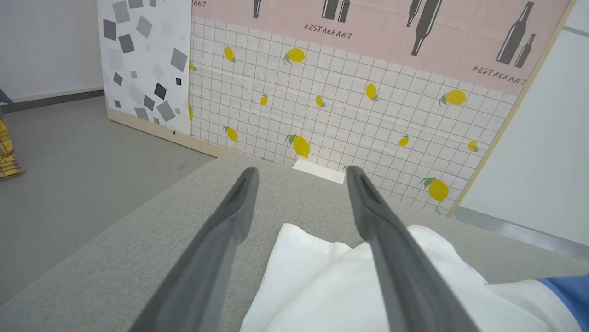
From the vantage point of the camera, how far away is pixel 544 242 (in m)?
0.947

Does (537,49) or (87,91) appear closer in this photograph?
(537,49)

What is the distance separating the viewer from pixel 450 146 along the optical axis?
31.80 inches

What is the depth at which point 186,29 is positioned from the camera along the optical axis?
910mm

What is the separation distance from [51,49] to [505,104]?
2.097 m

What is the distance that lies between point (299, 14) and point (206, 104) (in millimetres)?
540

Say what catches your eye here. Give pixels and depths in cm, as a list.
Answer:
- white cloth [322,286]: 23.6 cm

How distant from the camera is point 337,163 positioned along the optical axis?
95.5 cm

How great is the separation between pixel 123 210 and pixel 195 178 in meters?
0.523

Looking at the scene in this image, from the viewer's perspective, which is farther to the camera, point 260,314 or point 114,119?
point 114,119

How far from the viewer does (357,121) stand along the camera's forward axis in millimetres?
871

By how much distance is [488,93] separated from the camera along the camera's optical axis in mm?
719

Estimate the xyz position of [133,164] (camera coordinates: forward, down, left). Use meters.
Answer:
(0.944, 0.028, 0.671)

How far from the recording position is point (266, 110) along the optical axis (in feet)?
3.136

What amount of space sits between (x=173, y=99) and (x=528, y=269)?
126.0cm

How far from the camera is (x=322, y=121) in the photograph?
2.976 ft

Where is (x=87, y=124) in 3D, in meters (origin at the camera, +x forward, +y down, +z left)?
(1.151, -0.176, 1.069)

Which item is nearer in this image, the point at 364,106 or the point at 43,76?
the point at 364,106
